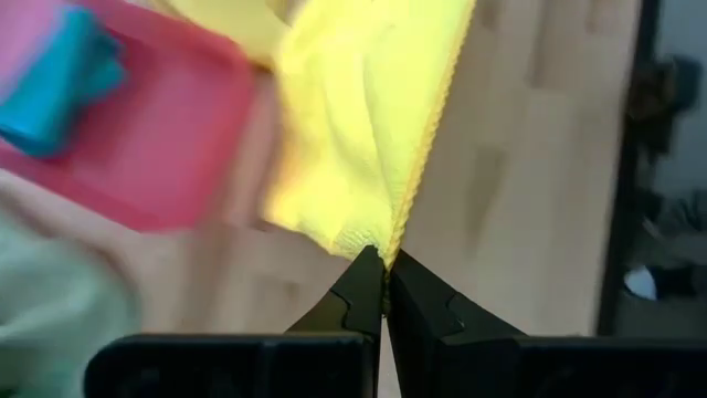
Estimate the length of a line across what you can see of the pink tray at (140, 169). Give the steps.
Actual span ≈ 22.5 cm
Edge pixels: (90, 208), (179, 21)
Apparent span = sqrt((179 - 90)^2 + (208 - 21)^2) = 207 px
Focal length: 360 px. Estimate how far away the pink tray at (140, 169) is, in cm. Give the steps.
Distance = focal length * actual span / apparent span = 360 * 22.5 / 207 = 39.1 cm
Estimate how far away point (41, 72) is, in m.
0.35
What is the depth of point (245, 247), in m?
0.36
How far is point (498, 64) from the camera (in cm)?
36.9
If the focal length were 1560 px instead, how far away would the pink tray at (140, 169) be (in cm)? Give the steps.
Distance = focal length * actual span / apparent span = 1560 * 22.5 / 207 = 169.6 cm
